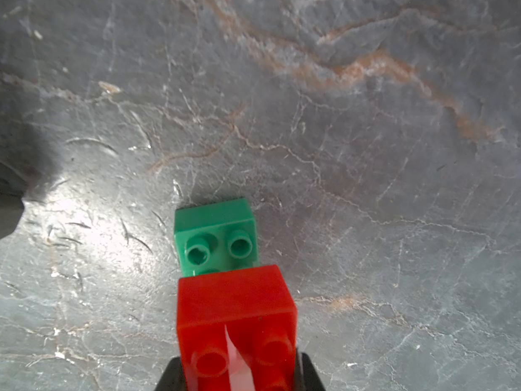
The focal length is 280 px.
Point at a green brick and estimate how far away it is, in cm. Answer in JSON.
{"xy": [214, 230], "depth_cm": 10.7}
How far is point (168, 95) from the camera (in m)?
0.102
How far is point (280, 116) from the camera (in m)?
0.111
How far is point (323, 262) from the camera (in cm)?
14.7
